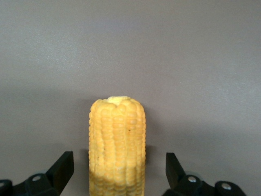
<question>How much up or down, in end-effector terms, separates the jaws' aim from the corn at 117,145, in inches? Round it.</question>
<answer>1 up</answer>
